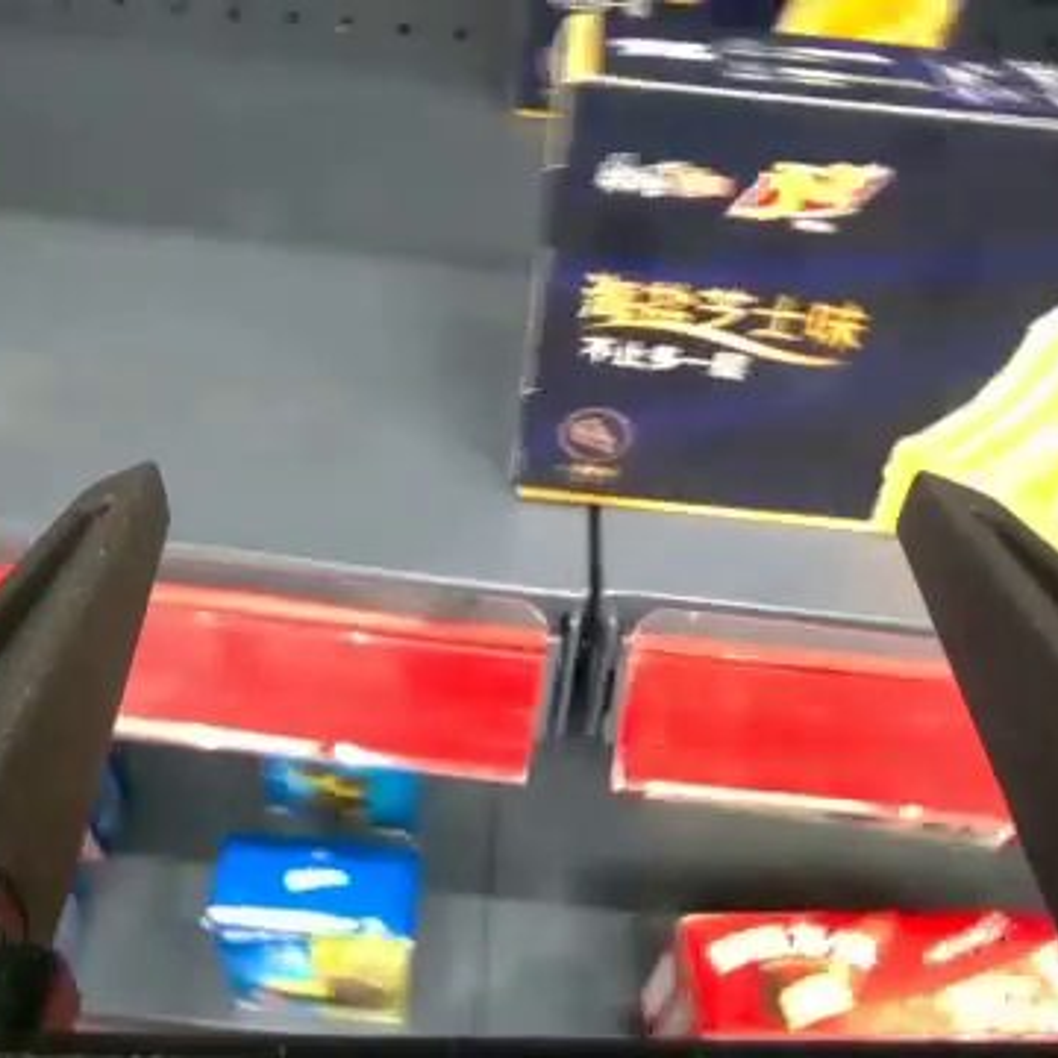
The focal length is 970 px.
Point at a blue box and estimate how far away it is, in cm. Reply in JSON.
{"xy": [310, 921], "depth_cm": 44.6}
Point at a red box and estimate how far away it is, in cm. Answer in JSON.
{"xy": [812, 974], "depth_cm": 45.9}
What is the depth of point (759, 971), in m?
0.46
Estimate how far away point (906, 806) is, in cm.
23.3
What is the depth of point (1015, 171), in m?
0.18
